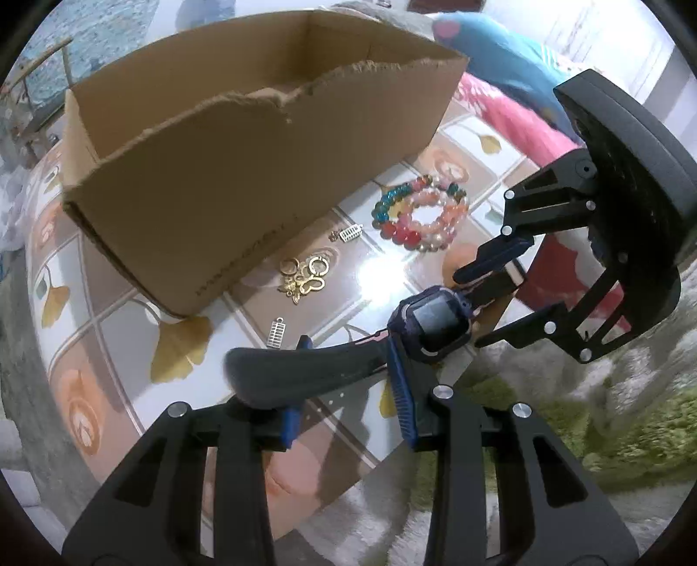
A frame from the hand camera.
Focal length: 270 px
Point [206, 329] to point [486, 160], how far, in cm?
34.1 cm.
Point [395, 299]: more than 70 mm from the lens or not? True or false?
True.
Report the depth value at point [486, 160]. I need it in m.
0.281 m.
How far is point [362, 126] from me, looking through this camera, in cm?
13.3 cm.
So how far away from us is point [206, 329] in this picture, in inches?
5.6 in.
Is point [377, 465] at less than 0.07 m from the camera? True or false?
False.
